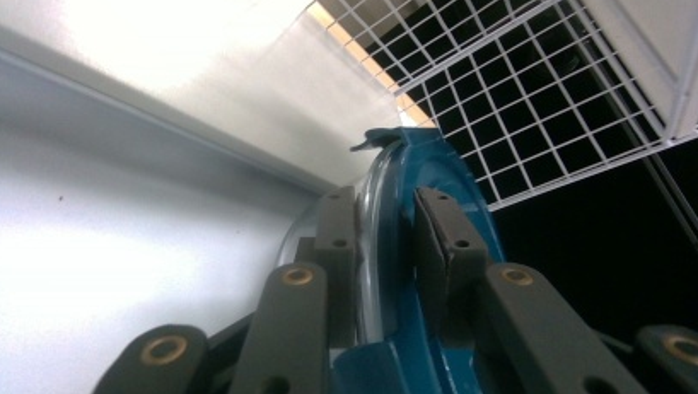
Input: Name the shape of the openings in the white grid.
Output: Square or rectangular
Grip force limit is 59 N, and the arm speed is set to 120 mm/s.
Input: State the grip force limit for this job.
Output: The grip force limit is 59 N.
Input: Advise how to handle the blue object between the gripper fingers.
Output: Grip it gently but firmly
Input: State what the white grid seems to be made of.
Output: Coated metal wire
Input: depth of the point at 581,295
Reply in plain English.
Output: It's 41.3 in away.
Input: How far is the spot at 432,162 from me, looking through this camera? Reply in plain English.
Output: 6.8 in from the camera.
